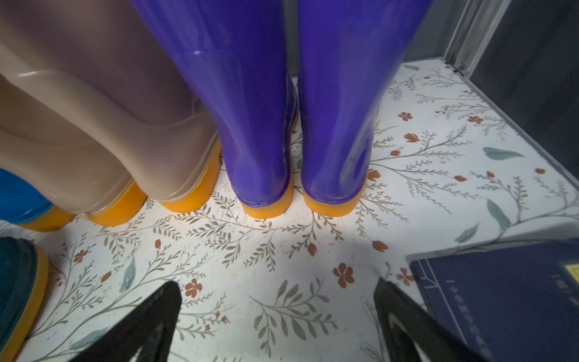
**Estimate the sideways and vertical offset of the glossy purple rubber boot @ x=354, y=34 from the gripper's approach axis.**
0.03 metres right, then 0.10 metres up

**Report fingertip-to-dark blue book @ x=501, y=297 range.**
0.15 metres

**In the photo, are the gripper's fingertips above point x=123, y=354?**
yes

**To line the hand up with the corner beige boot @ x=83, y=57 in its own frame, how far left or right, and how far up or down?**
0.11 metres left, then 0.09 metres up

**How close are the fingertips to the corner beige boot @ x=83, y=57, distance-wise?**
0.16 metres

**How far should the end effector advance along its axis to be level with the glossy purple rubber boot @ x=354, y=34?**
0.03 metres

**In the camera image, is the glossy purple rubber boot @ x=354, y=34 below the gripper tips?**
no

